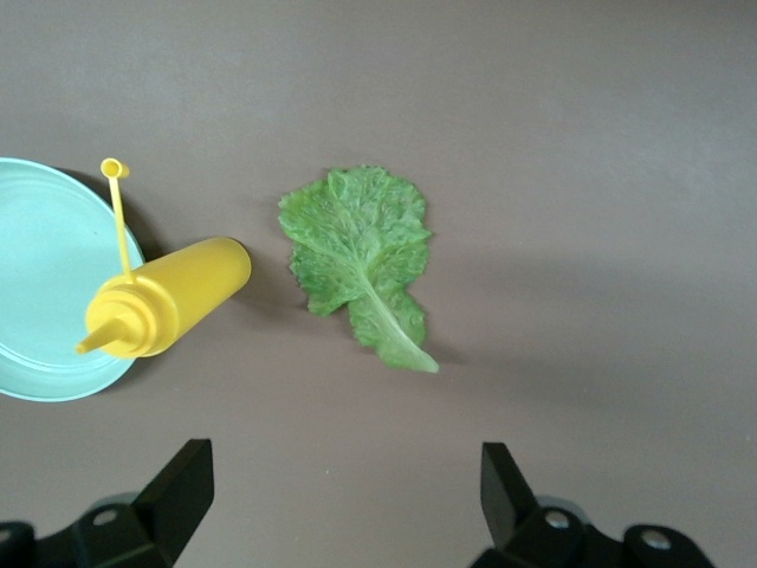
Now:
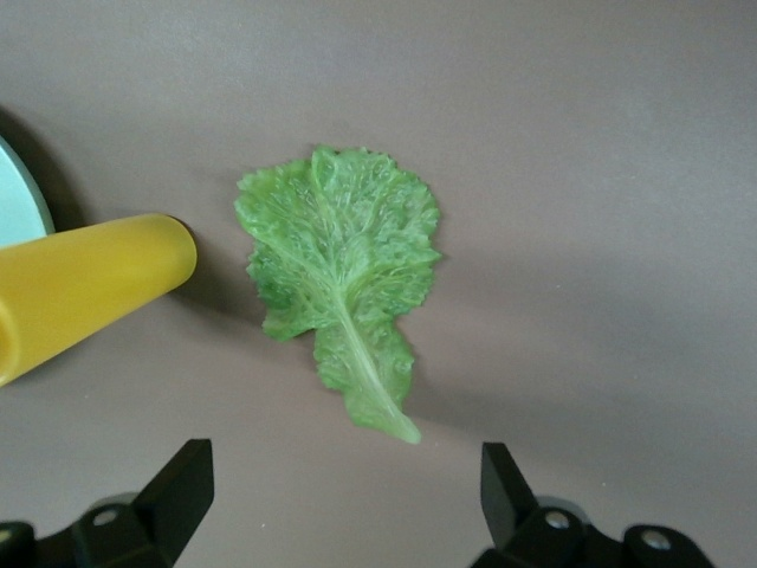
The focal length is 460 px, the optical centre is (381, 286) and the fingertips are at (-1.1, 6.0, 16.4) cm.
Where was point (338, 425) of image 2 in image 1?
[374, 377]
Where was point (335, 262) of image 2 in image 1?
[356, 249]
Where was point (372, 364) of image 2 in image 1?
[395, 320]
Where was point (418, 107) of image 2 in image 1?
[397, 130]
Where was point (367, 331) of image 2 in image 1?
[386, 298]
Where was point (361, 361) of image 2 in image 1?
[386, 318]
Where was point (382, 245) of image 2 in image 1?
[388, 232]
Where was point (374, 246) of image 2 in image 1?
[382, 233]
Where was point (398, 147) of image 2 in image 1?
[387, 160]
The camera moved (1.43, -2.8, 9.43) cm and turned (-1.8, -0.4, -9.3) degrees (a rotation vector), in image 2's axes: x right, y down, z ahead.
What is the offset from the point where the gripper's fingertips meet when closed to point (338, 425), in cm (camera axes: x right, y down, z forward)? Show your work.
Match in image 1: (374, 377)
Lens distortion: small
Corrected for the turn = (374, 377) rotated by (1.8, 0.4, 9.3) degrees = (364, 360)
Parallax in y = 360 - 425 = -65 px
Pixels from centre = 360 - 286 = 74 px
Depth = (focal length * move down - pixels from centre * move ahead) / parallax = (460 * (-2.8) - 74 * 9.43) / (-65) = (-1288 - 697.82) / (-65) = -1985.82 / (-65) = 30.6 cm
Right of the camera = (x - centre x) * depth / focal length = (338 - 381) * 30.6 / 460 = -2.9 cm
Down from the camera = (y - centre y) * depth / focal length = (425 - 286) * 30.6 / 460 = 9.2 cm
Offset = (right, down, depth) - fingertips = (-2.9, 9.2, 30.6) - (-1.1, 6.0, 16.4) = (-1.8, 3.2, 14.2) cm
Between the fingers? no
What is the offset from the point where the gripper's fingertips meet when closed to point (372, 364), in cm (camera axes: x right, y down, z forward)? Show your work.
Match in image 1: (395, 320)
Lens distortion: small
Corrected for the turn = (395, 320) rotated by (1.8, 0.4, 9.3) degrees = (394, 308)
Parallax in y = 308 - 364 = -56 px
Pixels from centre = 308 - 286 = 22 px
Depth = (focal length * move down - pixels from centre * move ahead) / parallax = (460 * (-2.8) - 22 * 9.43) / (-56) = (-1288 - 207.46) / (-56) = -1495.46 / (-56) = 26.7 cm
Right of the camera = (x - centre x) * depth / focal length = (372 - 381) * 26.7 / 460 = -0.5 cm
Down from the camera = (y - centre y) * depth / focal length = (364 - 286) * 26.7 / 460 = 4.5 cm
Offset = (right, down, depth) - fingertips = (-0.5, 4.5, 26.7) - (-1.1, 6.0, 16.4) = (0.6, -1.5, 10.3) cm
Between the fingers? no
